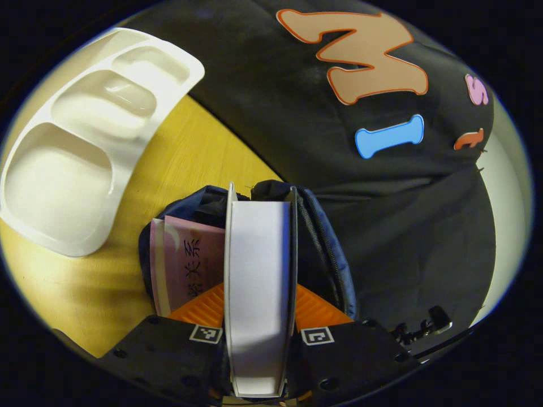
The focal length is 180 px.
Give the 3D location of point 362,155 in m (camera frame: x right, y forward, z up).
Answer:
(0.332, 0.583, 0.198)

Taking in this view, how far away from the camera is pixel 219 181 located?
424 millimetres

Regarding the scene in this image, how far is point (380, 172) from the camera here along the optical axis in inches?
26.41

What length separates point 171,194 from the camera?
0.289m

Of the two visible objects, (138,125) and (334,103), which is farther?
(334,103)

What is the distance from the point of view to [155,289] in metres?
0.140

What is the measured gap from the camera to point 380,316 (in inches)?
30.07

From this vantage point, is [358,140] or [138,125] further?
[358,140]

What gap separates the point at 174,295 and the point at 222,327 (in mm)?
98

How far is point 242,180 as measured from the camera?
20.35 inches

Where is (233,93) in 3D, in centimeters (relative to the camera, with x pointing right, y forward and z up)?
(-8.9, 36.6, 31.0)

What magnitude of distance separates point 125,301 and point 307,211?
26.8cm

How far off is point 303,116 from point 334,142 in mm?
152

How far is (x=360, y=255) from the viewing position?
705 mm

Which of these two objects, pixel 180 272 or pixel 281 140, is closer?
pixel 180 272

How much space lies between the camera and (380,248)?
26.63 inches

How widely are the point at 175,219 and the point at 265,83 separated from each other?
0.383 meters

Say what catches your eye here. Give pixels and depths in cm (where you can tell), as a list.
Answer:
- schoolbag [322,237]
- pink-covered book [186,265]: 16.8 cm
- wooden table [172,164]: 30.6 cm
- white compartment tray [87,141]
